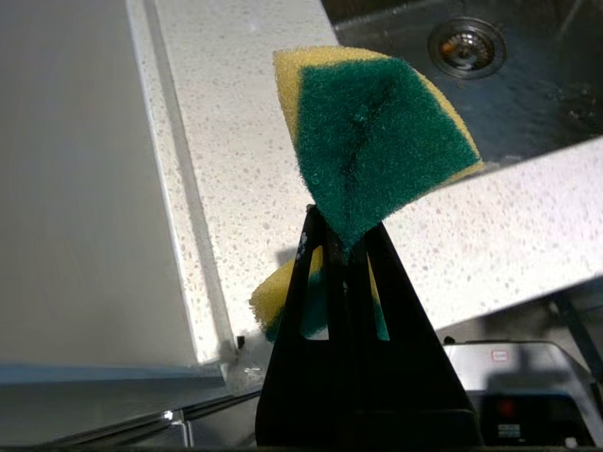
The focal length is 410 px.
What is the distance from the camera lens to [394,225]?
315 millimetres

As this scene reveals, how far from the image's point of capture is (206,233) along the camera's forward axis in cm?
32.2

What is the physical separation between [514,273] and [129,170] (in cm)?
27.1

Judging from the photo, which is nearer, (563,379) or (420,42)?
(420,42)

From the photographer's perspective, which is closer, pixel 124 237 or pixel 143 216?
pixel 124 237

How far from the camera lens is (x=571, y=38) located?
634mm

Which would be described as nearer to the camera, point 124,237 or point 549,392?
point 124,237

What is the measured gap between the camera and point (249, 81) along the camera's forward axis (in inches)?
14.69

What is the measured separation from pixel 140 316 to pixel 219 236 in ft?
0.458

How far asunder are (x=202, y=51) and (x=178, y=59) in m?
0.023

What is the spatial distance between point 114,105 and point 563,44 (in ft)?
2.234

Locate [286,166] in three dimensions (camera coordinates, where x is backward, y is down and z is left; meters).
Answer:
(-0.344, -0.050, 0.013)

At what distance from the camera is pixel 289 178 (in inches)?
13.42

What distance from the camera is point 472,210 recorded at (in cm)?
31.5

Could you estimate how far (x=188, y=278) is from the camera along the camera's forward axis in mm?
268

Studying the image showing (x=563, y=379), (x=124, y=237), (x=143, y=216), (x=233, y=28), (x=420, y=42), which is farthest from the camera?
(x=563, y=379)

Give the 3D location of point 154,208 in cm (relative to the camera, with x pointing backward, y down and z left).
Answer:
(-26.3, -1.1, 9.5)

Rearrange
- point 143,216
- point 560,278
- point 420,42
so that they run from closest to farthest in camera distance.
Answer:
point 143,216 < point 560,278 < point 420,42

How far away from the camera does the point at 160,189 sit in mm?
288

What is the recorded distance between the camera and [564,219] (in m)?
0.307

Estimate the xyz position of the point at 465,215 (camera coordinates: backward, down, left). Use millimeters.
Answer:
(-314, -9, -126)

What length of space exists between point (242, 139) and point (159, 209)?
0.113 metres

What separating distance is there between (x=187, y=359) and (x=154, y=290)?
45mm
